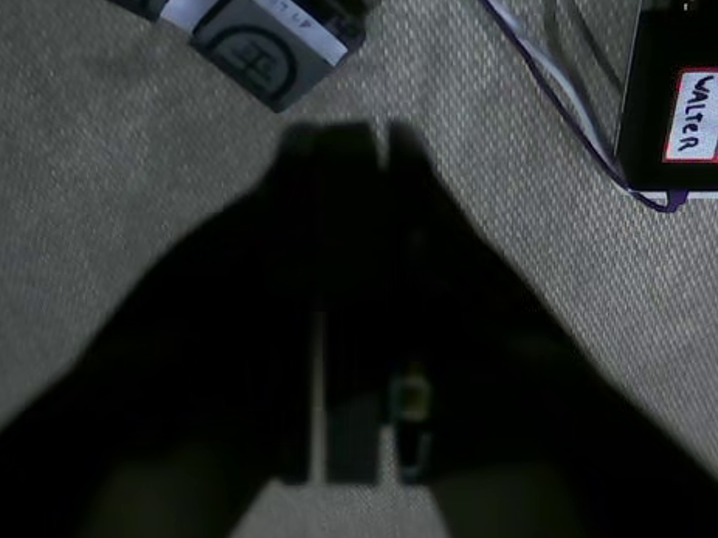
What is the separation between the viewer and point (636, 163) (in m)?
0.577

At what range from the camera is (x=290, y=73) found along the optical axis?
557mm

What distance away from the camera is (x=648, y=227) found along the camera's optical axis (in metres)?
0.659

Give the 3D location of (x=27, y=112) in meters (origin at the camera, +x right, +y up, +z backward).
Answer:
(-0.251, 0.119, -0.622)

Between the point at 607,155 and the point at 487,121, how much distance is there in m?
0.092

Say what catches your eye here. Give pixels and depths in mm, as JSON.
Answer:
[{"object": "red name sticker", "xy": [706, 112], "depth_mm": 543}, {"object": "carpeted floor", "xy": [73, 208], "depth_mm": 674}]

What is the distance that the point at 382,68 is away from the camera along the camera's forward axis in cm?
59.6

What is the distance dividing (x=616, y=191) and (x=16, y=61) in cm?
45.7

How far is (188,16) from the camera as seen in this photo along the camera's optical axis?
53.8cm

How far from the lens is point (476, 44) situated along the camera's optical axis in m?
0.569

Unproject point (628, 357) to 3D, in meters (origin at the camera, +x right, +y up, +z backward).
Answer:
(0.236, -0.075, -0.758)

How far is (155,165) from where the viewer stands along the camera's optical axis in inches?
25.16

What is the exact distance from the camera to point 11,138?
63.9cm
